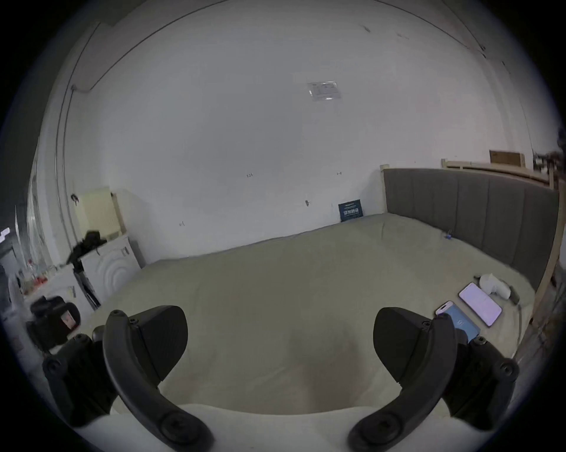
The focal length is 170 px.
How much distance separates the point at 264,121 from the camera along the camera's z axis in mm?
1004

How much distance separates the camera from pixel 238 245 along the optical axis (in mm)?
1233

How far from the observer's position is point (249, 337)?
1.290ft

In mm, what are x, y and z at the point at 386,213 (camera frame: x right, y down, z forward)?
(741, -95, 1058)

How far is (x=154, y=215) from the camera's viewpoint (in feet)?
3.802

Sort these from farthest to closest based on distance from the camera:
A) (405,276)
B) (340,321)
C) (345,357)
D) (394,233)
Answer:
(394,233) > (405,276) > (340,321) > (345,357)

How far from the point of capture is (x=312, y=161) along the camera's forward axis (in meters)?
1.089

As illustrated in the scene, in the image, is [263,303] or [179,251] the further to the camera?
[179,251]

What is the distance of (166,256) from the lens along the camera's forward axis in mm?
1261

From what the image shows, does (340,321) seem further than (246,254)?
No

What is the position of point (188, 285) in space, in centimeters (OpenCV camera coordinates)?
(-48.1, 30.2, 73.4)

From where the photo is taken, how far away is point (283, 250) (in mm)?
936

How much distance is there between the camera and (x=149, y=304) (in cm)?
58.7

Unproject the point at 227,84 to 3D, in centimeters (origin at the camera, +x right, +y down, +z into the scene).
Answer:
(-41.1, -105.2, 89.8)

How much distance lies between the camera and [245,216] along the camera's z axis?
3.869ft

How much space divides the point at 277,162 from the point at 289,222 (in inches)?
17.13

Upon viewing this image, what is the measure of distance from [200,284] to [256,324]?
43.6cm

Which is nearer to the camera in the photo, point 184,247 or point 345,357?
point 345,357

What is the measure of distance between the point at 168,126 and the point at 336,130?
128.5 centimetres

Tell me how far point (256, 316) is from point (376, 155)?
4.228 feet

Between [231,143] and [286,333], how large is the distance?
1140mm

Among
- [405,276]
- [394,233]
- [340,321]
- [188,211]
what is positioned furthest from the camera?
[188,211]

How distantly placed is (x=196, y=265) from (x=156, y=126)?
116.4 cm
